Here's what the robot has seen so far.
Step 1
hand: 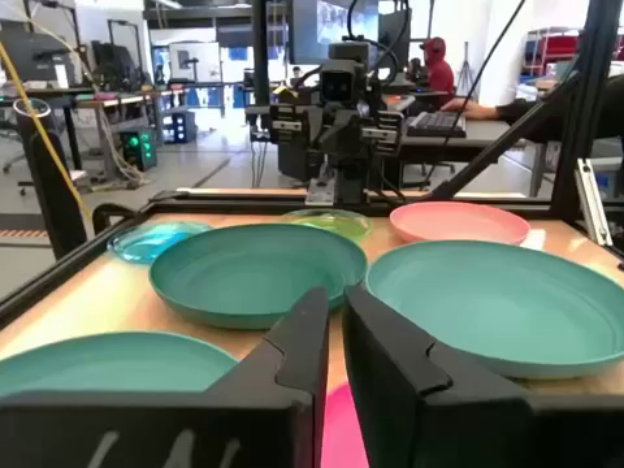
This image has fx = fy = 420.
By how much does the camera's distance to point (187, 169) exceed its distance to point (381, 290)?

387.2 centimeters

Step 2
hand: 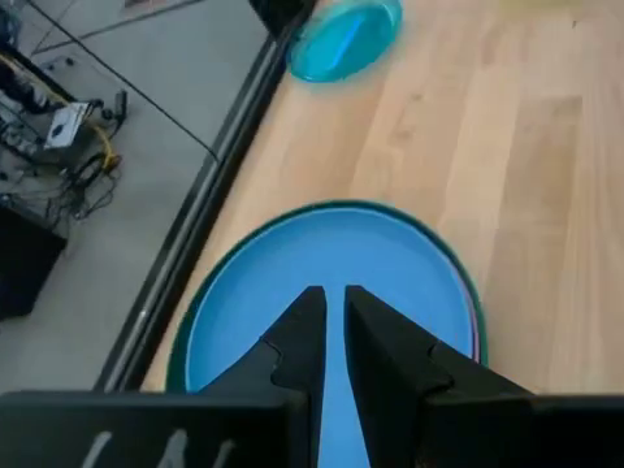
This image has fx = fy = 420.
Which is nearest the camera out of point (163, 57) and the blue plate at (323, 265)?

The blue plate at (323, 265)

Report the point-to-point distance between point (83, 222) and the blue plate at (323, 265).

249.1 centimeters

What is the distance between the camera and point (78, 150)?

281.0 centimeters

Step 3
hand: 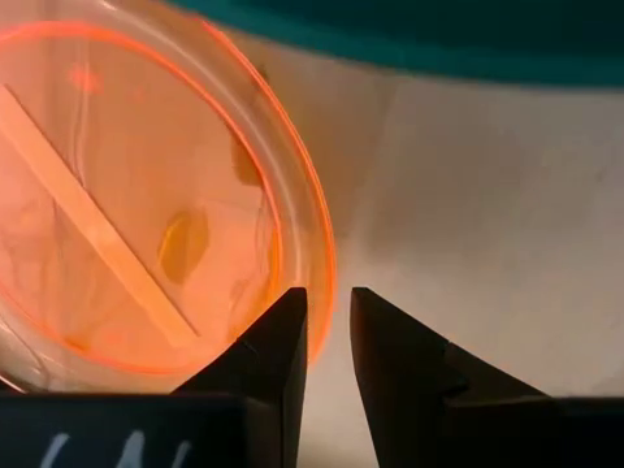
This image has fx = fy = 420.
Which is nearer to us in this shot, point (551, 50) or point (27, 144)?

Point (551, 50)

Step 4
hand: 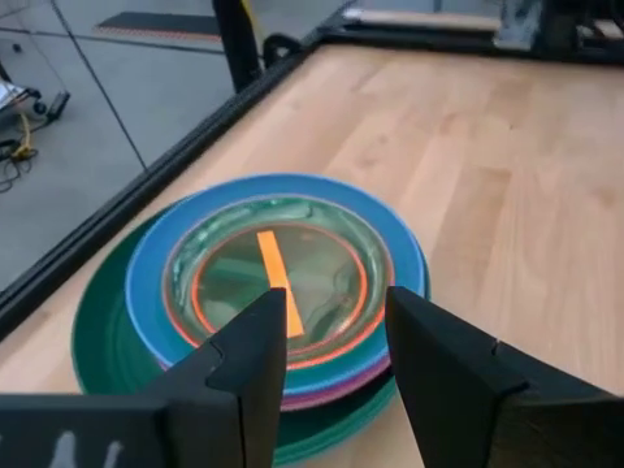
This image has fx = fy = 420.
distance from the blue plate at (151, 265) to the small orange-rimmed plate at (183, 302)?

3.8 centimeters

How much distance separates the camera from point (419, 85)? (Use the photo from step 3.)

10.1 centimeters

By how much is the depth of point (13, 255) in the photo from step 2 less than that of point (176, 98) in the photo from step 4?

56.8 centimeters

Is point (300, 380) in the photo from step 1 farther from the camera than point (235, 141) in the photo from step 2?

No

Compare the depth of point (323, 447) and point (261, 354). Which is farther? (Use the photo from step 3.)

Point (323, 447)

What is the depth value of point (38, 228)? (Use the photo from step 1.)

326.0 centimeters

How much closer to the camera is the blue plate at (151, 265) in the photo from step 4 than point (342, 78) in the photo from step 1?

27.9 centimeters

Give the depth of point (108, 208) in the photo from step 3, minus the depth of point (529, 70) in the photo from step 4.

-49.4 centimeters

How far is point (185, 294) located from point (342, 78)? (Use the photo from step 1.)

34.2 centimeters

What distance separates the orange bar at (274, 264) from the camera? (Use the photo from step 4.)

30.5 centimeters

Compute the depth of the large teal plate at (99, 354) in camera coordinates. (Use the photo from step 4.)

27.8 centimeters

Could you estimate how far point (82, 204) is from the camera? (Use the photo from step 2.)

253.2 centimeters

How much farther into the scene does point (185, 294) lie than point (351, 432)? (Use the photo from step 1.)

20.6 centimeters

